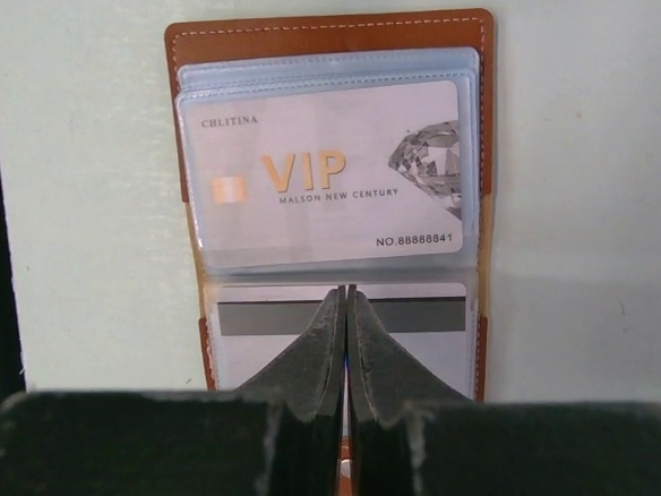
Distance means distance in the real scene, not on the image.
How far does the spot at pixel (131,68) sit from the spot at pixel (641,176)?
174 mm

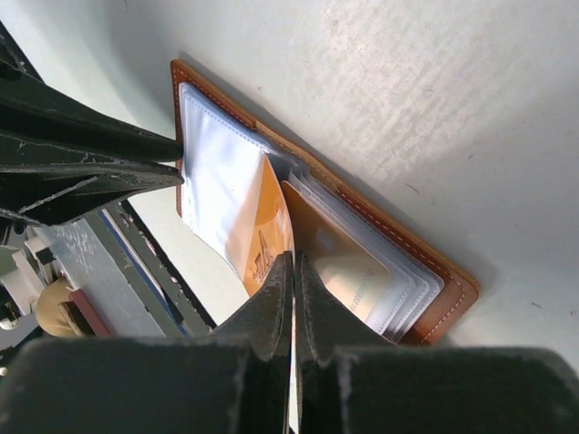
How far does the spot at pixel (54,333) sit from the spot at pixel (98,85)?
761 mm

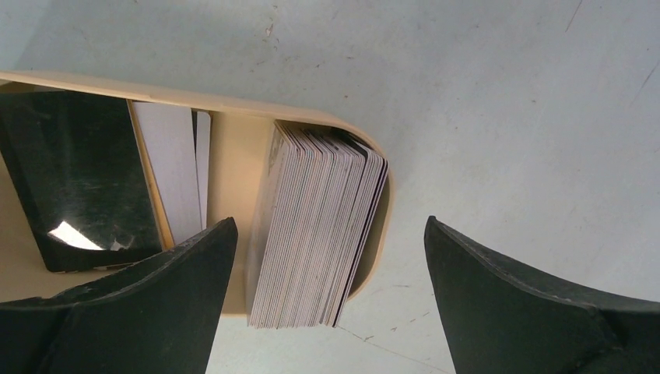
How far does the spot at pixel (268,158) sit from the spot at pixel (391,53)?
86 mm

